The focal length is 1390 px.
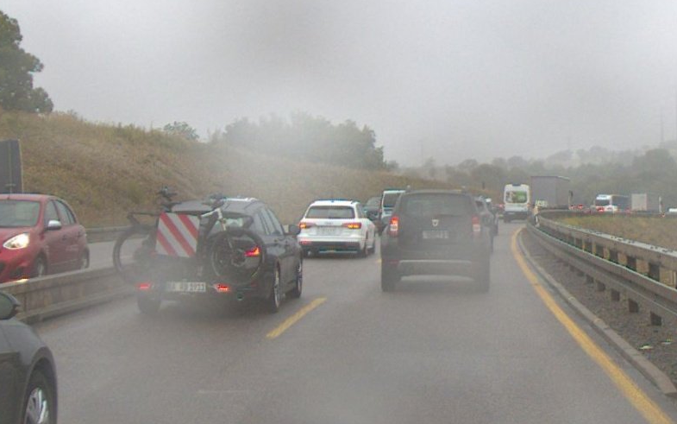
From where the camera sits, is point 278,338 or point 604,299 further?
point 604,299

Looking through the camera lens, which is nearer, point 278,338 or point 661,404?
point 661,404

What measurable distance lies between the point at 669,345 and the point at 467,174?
8.86 m

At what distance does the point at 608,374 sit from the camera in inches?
470

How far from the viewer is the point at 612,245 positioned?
19.1 metres

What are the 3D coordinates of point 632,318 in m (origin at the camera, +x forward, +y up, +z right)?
(16.69, -1.24, 3.56)

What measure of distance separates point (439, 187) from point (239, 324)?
20.0ft

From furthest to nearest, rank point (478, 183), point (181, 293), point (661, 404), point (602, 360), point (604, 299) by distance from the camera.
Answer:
point (478, 183)
point (604, 299)
point (181, 293)
point (602, 360)
point (661, 404)

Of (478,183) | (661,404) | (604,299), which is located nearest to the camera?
(661,404)

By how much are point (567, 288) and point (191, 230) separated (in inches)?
290

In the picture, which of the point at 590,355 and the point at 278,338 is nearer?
the point at 590,355

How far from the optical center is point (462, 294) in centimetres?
2207

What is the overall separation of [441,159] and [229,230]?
6.05 metres

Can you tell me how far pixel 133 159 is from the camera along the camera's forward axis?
55.0 ft

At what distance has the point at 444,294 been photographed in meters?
21.9

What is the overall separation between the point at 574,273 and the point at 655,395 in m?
15.5

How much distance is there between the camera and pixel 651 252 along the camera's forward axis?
15.4 m

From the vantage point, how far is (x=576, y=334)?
15318 mm

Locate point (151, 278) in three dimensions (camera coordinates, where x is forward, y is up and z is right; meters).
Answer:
(16.77, -0.75, -2.20)

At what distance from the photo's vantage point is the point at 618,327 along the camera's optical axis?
50.7 ft

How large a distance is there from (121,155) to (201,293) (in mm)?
1812

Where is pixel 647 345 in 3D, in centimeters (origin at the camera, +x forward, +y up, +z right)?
(1358, -127, 305)

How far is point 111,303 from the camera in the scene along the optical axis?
16.7m
